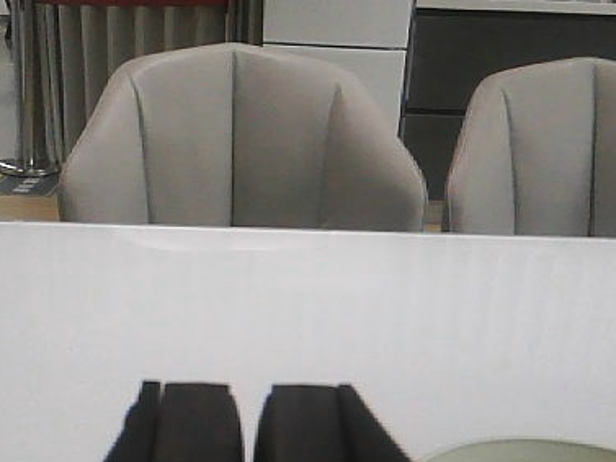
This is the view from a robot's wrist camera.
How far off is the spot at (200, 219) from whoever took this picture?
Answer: approx. 113.7 cm
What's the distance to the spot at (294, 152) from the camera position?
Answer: approx. 114.0 cm
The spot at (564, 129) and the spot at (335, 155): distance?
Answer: approx. 34.6 cm
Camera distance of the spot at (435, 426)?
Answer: approx. 51.0 cm
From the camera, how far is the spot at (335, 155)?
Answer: approx. 112.3 cm
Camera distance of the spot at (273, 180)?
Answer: approx. 114.8 cm
